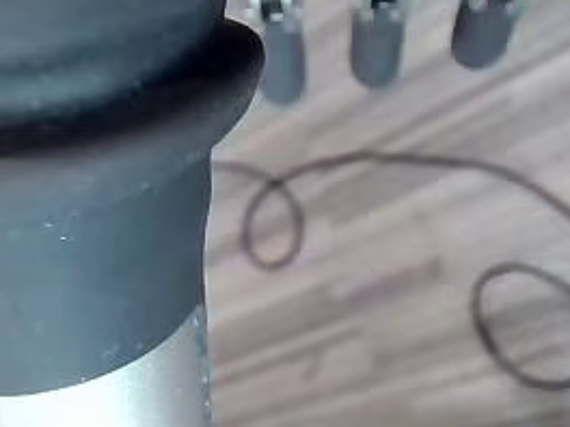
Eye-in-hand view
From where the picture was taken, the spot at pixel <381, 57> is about 18.7 centimeters away.
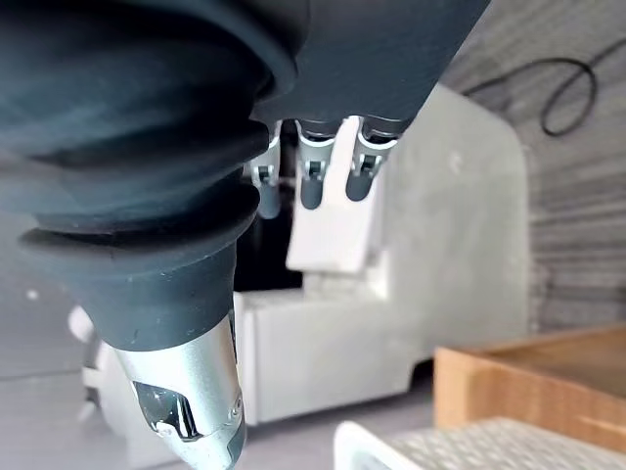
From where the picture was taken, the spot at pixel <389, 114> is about 11.6 centimeters away.
